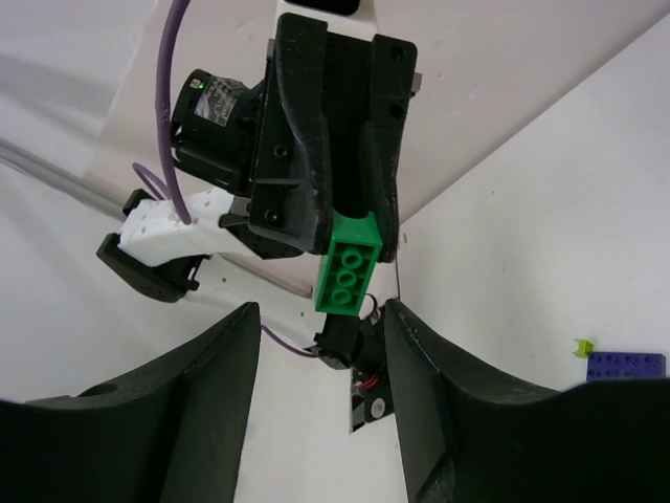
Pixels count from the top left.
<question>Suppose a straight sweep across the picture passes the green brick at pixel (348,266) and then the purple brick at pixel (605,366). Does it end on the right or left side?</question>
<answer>Right.</answer>
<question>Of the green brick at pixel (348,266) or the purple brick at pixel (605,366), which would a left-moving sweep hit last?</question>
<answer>The green brick.</answer>
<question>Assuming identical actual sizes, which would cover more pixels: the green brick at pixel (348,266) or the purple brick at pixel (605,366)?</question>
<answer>The green brick.</answer>
